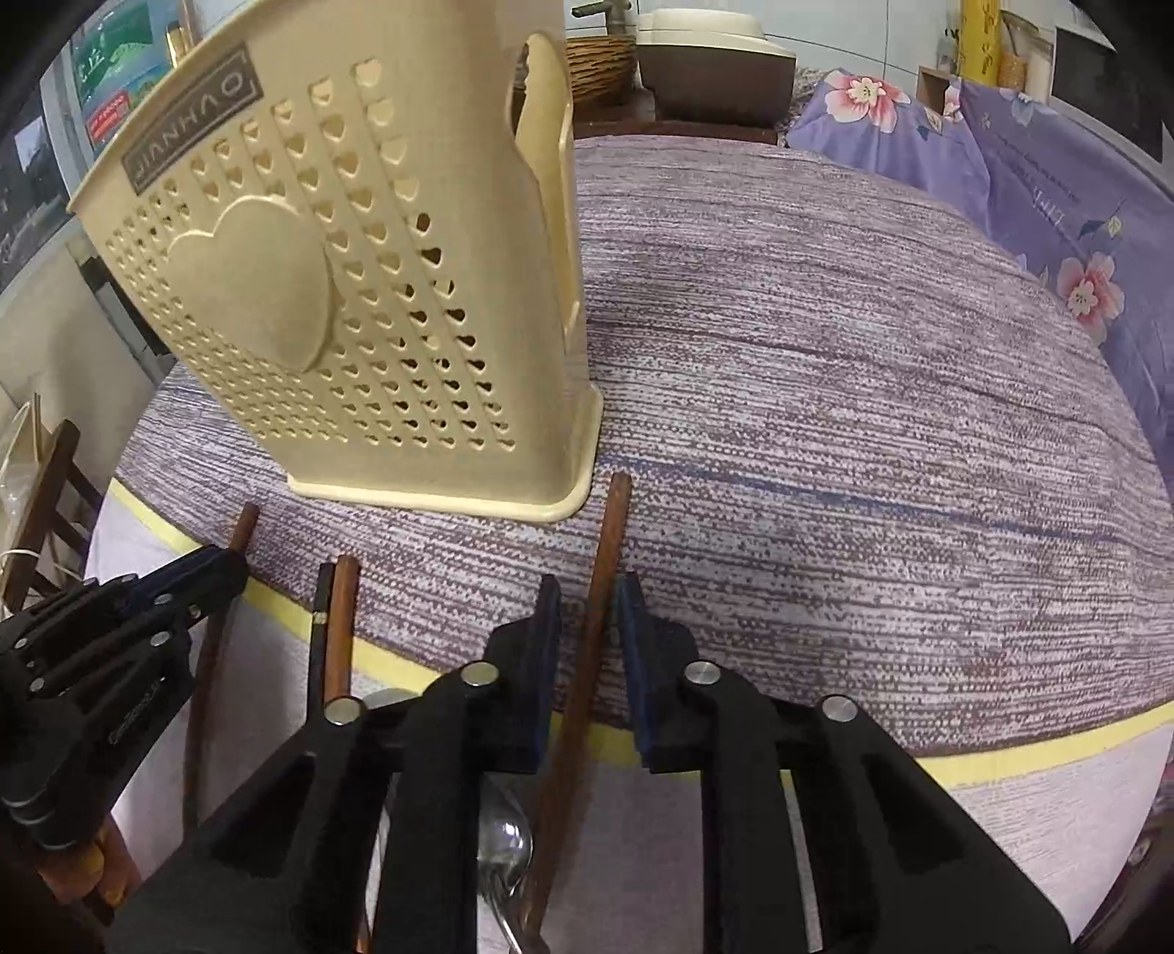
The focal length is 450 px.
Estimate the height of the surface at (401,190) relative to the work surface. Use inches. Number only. 4.3
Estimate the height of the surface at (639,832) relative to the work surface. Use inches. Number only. 0.0
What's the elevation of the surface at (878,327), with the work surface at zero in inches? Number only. 0.0
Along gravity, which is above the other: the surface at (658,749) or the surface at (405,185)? surface at (405,185)
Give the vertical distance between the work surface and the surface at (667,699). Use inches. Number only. 1.6
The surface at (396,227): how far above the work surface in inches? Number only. 4.0
